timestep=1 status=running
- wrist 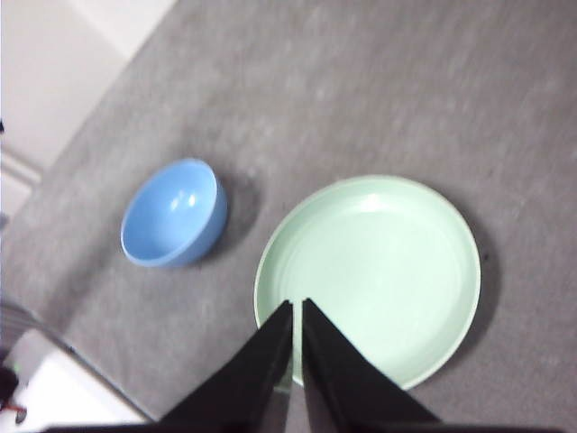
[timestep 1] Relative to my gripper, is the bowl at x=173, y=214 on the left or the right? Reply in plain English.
Looks like left.

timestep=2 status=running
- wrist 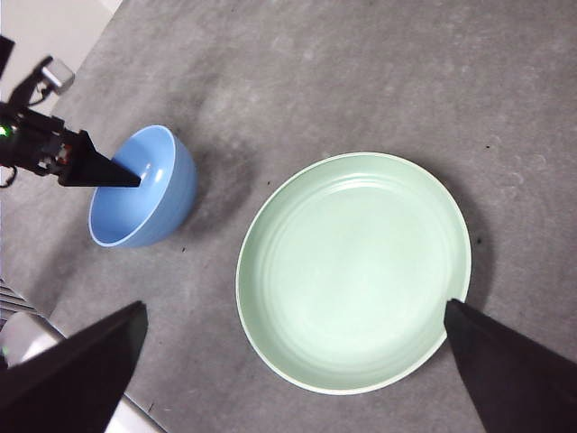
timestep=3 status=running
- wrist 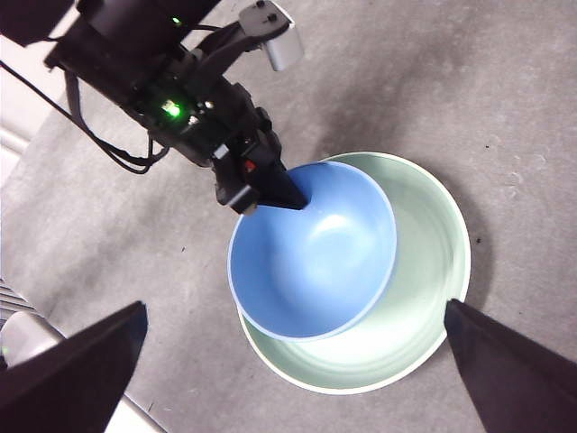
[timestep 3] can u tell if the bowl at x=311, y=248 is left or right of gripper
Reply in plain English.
Right, judging by the image.

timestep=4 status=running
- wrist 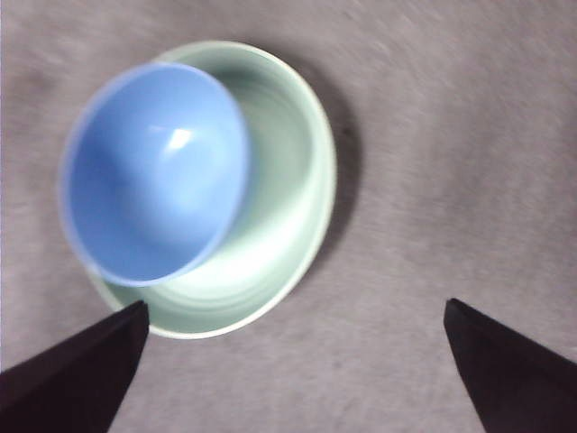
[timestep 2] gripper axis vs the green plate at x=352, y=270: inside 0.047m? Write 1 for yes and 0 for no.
0

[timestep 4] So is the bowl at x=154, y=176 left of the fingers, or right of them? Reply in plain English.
The answer is left.

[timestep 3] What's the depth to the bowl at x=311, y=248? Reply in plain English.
Its depth is about 0.361m.

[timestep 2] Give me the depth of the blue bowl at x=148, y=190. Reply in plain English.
The depth is 0.486m.

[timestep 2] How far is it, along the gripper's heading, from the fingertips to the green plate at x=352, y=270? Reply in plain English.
Around 0.201m to go.

